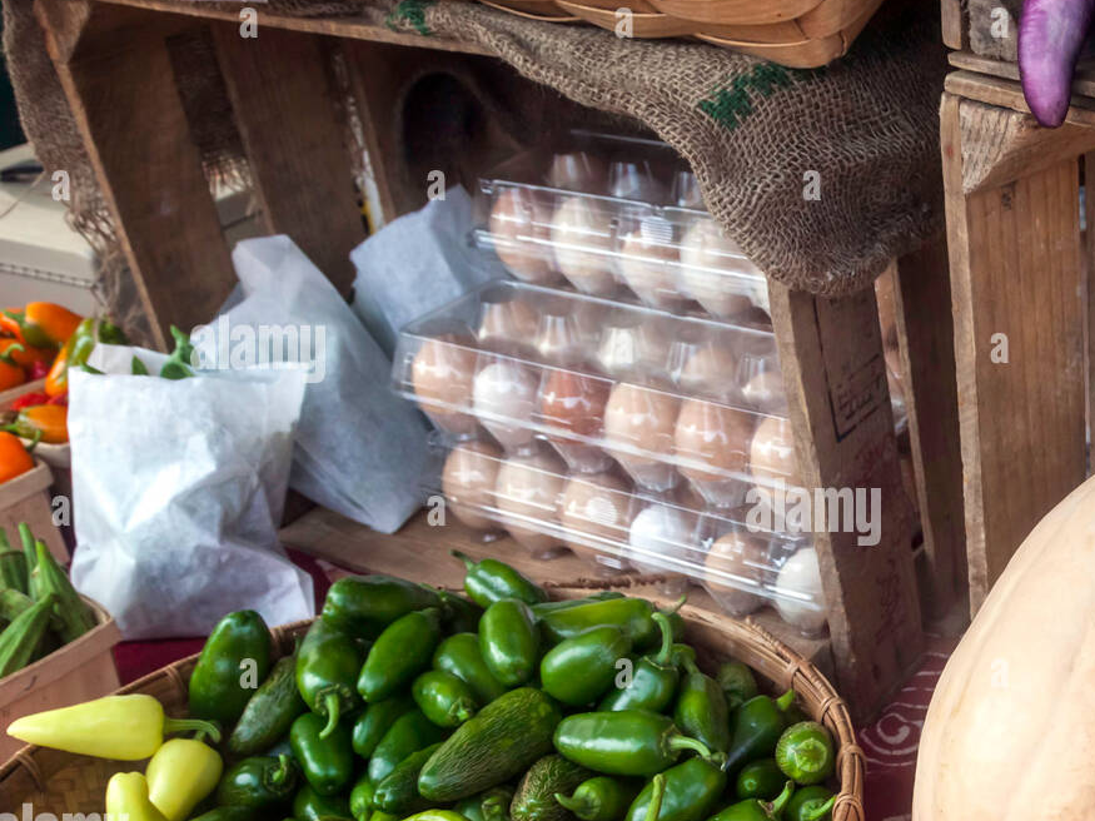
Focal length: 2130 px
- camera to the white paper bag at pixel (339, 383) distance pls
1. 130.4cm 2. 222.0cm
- 1
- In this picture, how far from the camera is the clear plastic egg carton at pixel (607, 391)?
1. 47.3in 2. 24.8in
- 1
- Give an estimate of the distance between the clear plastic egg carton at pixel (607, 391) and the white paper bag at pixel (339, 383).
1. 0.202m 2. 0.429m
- 1
